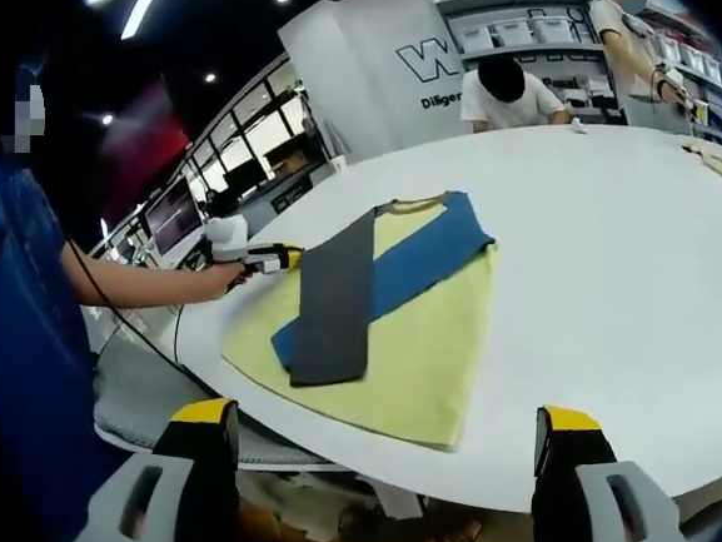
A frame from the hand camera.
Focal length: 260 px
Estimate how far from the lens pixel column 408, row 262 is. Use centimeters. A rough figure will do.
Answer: around 36 centimeters
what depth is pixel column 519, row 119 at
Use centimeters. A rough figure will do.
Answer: around 98 centimeters
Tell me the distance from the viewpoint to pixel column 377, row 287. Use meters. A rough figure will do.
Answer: around 0.34 meters
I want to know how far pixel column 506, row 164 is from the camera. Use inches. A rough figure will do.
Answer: around 21 inches
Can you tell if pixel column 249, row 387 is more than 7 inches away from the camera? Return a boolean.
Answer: true
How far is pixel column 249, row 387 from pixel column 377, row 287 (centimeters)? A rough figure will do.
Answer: around 21 centimeters
